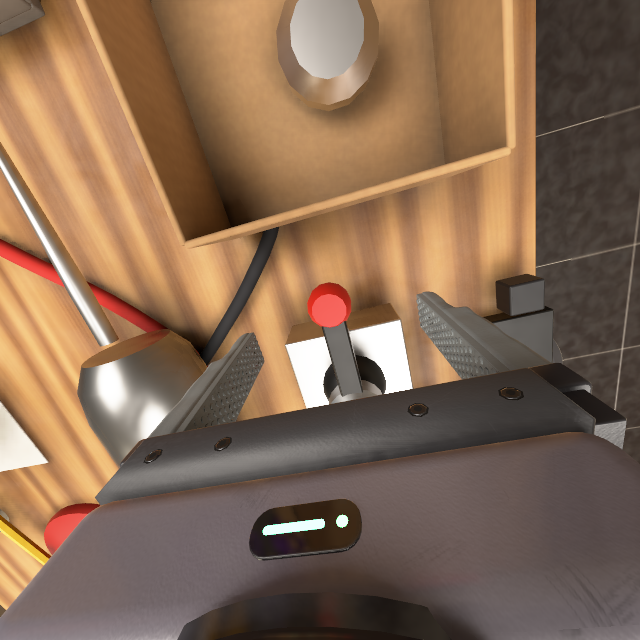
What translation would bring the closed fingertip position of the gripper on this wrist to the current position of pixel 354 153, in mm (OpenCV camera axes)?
(18, -148, 45)

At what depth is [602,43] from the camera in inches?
30.17

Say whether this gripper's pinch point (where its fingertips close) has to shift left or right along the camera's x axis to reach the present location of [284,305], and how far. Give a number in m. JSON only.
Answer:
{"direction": "left", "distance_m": 0.050}

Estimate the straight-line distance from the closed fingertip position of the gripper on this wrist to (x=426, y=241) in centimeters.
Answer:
14.9

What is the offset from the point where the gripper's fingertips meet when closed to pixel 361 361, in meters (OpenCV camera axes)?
(0.027, 0.031, 0.062)

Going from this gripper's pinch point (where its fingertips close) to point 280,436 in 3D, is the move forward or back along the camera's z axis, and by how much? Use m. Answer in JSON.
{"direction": "back", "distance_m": 0.117}

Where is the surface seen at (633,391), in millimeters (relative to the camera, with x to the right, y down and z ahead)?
(1319, 301, 1143)

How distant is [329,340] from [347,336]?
0.044 feet

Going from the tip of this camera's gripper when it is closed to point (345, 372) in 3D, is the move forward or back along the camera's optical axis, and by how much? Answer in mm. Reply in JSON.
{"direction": "forward", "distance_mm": 22}

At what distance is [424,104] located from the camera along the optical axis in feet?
0.71

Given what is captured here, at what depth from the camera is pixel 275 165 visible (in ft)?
0.78

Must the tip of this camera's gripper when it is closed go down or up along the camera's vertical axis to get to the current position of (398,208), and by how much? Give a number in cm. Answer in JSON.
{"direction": "up", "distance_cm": 11.2}

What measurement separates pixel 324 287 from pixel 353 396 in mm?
89

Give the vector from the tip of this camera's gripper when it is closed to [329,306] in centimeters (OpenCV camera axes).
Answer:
(-0.4, -1.6, 0.0)

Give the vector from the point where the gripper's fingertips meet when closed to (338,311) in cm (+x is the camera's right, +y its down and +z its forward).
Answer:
(0.2, -1.2, 0.1)

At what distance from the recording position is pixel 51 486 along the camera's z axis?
1.378 ft

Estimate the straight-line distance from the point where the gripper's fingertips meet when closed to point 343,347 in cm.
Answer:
2.1

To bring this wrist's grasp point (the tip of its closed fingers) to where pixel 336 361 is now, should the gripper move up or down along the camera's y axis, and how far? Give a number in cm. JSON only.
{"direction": "down", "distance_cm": 2.5}

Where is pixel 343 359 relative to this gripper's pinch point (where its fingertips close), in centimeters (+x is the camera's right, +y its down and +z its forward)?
(0.7, 2.3, 1.8)
